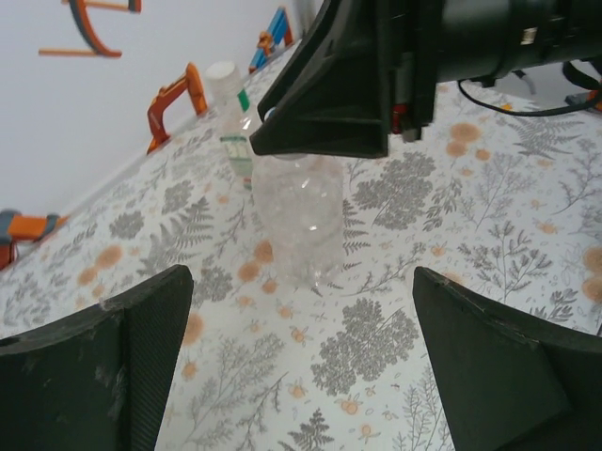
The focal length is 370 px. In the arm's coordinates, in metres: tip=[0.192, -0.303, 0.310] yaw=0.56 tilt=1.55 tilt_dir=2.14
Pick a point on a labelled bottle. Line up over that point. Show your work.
Labelled bottle: at (235, 132)
Where the gripper would land: (351, 422)
Gap right in the picture ≈ -0.118 m
Gap up in the picture ≈ 0.322 m
Picture right, in the arm's axes = (cos(yaw), sin(yaw)) = (cos(0.56), sin(0.56)) = (0.847, 0.531)
Picture up, in the arm's axes = (-sin(yaw), cos(yaw)) = (-0.531, 0.847)
Move = gap right × picture right + gap up × picture up = -0.118 × (0.847, 0.531) + 0.322 × (-0.531, 0.847) = (-0.271, 0.210) m
New position = tip + move = (0.192, -0.303) + (-0.271, 0.210) = (-0.079, -0.093) m
Length of the move = √((-0.271)² + 0.210²) = 0.343 m
Lined up before moving (within 0.02 m)? 0.343 ≥ 0.02, so no
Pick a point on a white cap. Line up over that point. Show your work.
White cap: at (221, 73)
Where the gripper would land: (351, 422)
Gap right in the picture ≈ -0.112 m
Gap up in the picture ≈ 0.328 m
Picture right, in the arm's axes = (cos(yaw), sin(yaw)) = (cos(0.56), sin(0.56)) = (0.847, 0.531)
Picture up, in the arm's axes = (-sin(yaw), cos(yaw)) = (-0.531, 0.847)
Move = gap right × picture right + gap up × picture up = -0.112 × (0.847, 0.531) + 0.328 × (-0.531, 0.847) = (-0.269, 0.218) m
New position = tip + move = (0.192, -0.303) + (-0.269, 0.218) = (-0.077, -0.085) m
Length of the move = √((-0.269)² + 0.218²) = 0.346 m
Lined up before moving (within 0.02 m)? 0.346 ≥ 0.02, so no
